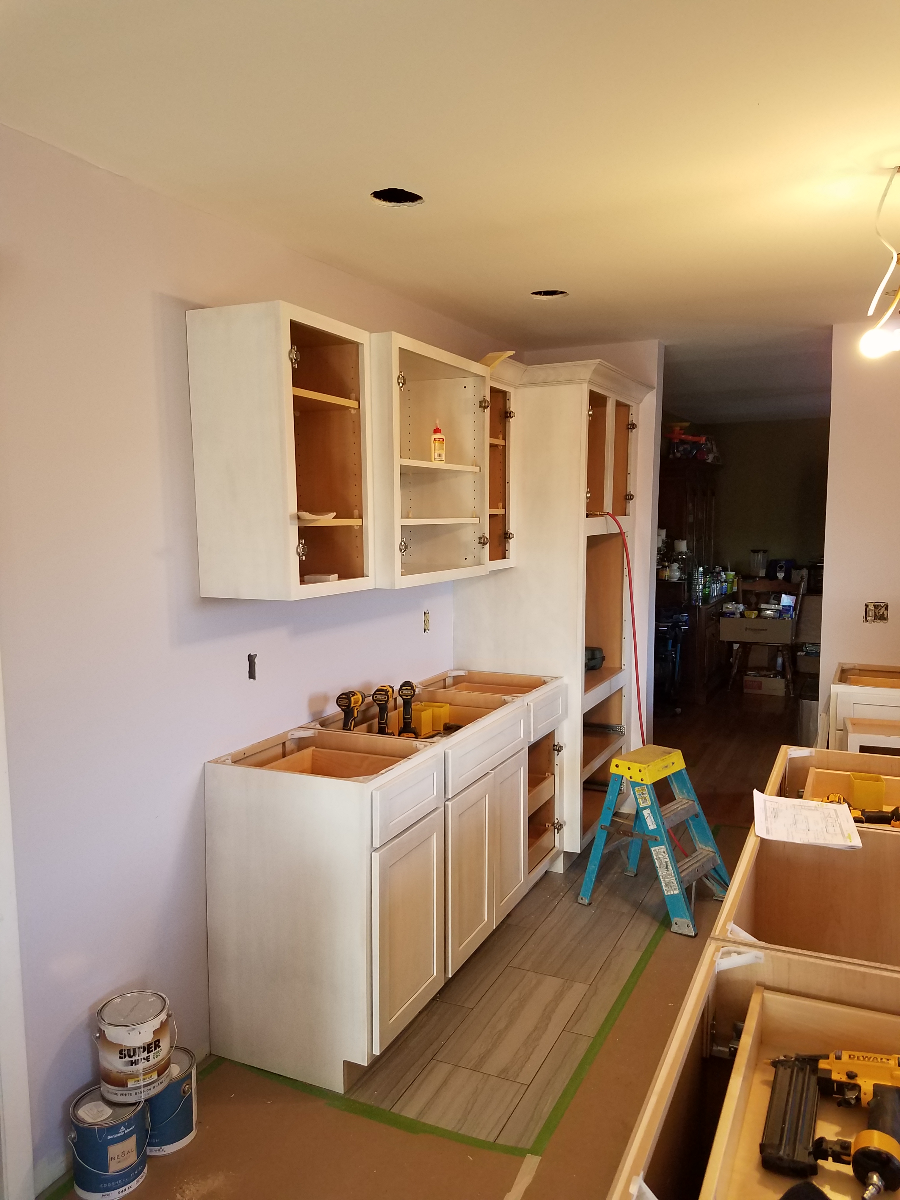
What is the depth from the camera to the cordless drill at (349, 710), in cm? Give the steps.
Opposite edges: (358, 690), (343, 729)
Physical span across the line of sight ≈ 14.1 cm
Span in pixels = √((358 - 343)² + (729 - 690)²) = 42 px
Focal length ≈ 900 px
Distance = focal length · physical span / span in pixels = 900 · 14.1 / 42 = 302.1 cm
